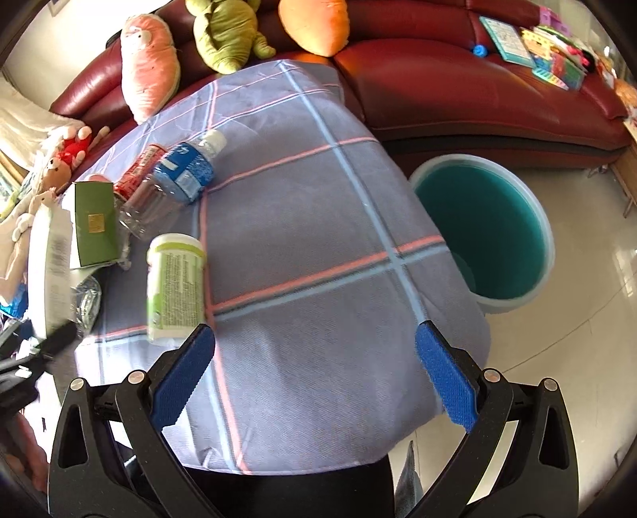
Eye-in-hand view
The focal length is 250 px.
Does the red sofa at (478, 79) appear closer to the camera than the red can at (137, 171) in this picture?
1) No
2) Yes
1) No
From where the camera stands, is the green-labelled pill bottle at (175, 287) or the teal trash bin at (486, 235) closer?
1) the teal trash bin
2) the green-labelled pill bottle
2) the green-labelled pill bottle
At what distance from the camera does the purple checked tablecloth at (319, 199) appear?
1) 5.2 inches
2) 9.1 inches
2) 9.1 inches
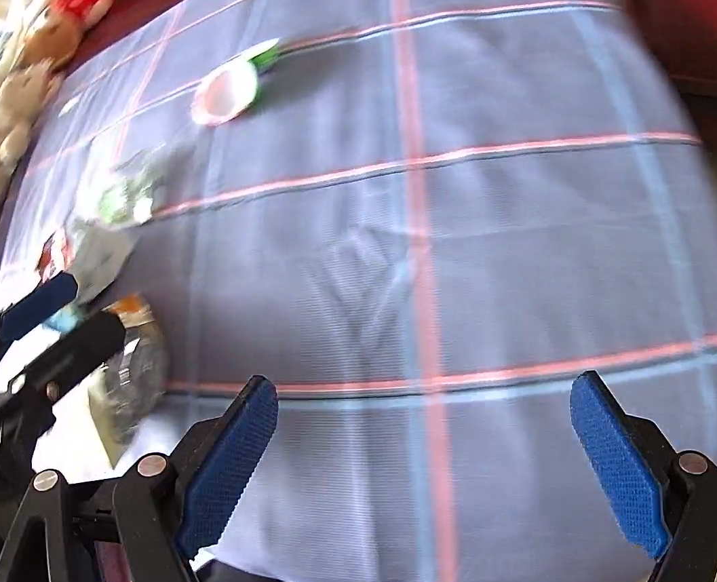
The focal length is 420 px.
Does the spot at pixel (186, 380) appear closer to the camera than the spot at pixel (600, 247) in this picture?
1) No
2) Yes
1) No
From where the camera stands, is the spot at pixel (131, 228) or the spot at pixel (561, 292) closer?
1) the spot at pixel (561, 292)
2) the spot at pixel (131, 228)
1) the spot at pixel (561, 292)
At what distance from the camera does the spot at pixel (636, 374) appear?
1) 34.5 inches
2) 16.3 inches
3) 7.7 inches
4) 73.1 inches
3) 7.7 inches
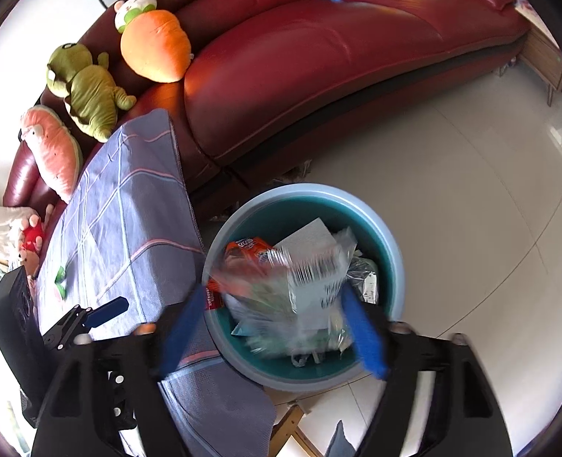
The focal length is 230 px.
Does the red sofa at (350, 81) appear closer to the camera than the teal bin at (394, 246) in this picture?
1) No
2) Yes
1) No
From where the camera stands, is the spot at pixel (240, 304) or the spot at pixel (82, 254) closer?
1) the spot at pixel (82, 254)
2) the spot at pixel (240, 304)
2) the spot at pixel (240, 304)
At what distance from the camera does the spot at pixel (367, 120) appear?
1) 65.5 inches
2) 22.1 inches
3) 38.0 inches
2) 22.1 inches
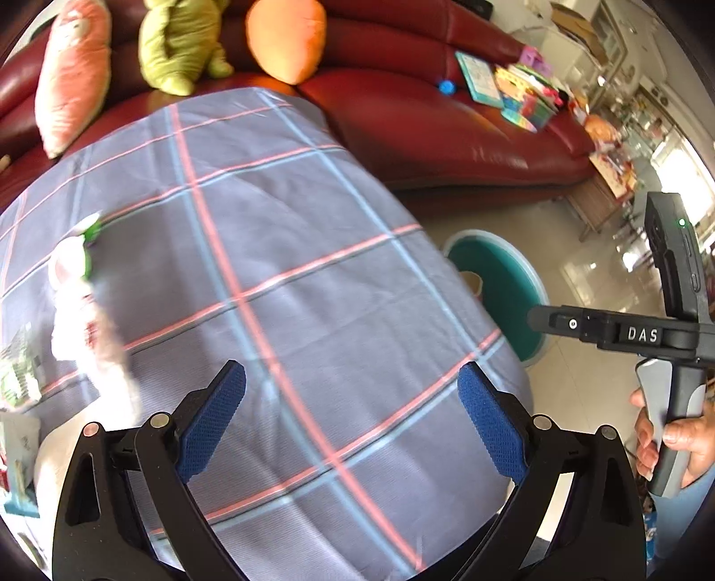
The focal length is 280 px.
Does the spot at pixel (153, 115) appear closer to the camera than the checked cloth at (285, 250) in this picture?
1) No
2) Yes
1) No
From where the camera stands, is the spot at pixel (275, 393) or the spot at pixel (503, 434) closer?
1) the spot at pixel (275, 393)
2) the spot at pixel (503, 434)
2) the spot at pixel (503, 434)
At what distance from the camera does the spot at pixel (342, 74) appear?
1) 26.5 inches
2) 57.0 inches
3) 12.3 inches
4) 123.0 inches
1) 26.5 inches
